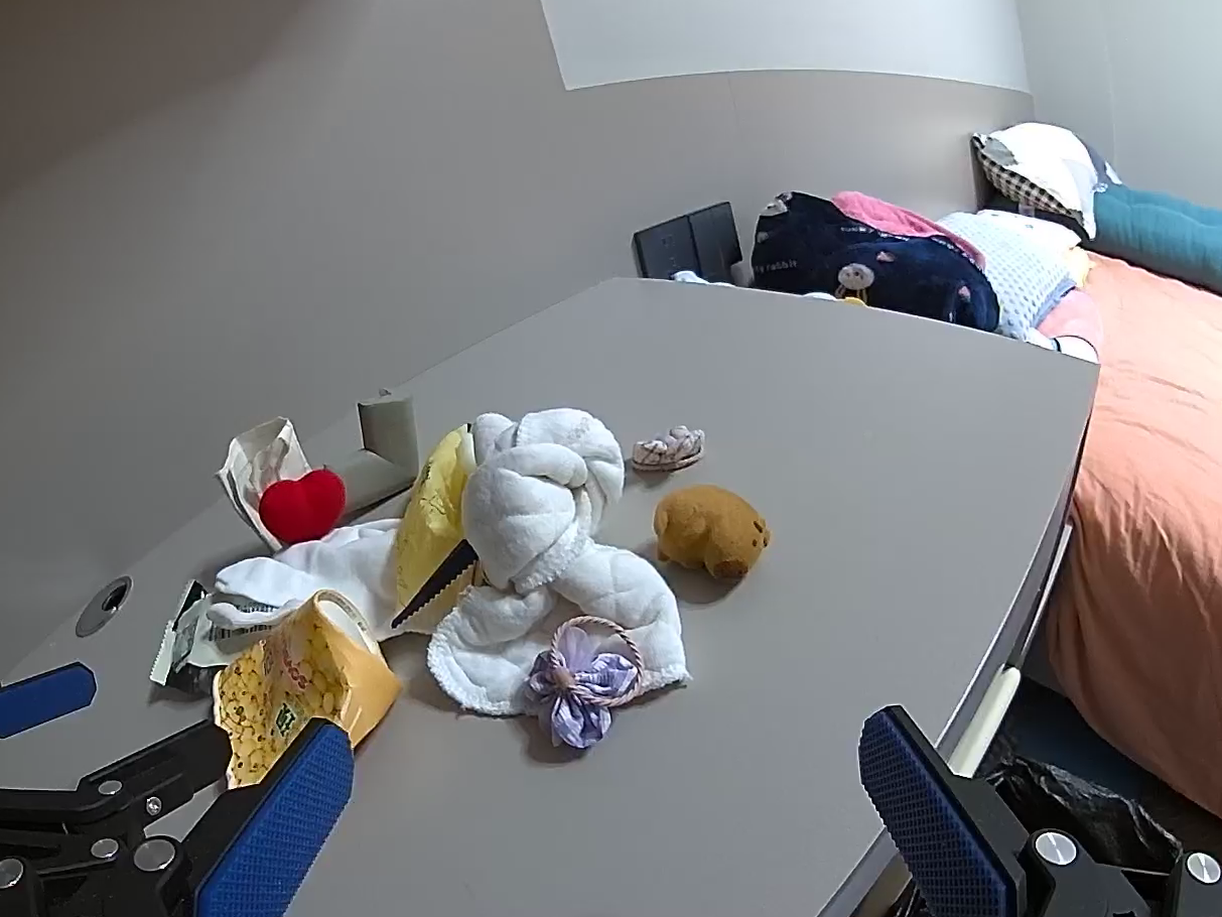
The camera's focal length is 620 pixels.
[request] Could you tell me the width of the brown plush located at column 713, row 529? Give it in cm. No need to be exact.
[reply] About 5 centimeters.
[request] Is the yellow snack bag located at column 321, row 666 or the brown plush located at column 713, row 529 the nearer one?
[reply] The yellow snack bag.
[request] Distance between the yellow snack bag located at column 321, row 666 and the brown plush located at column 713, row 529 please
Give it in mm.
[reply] About 157 millimeters.
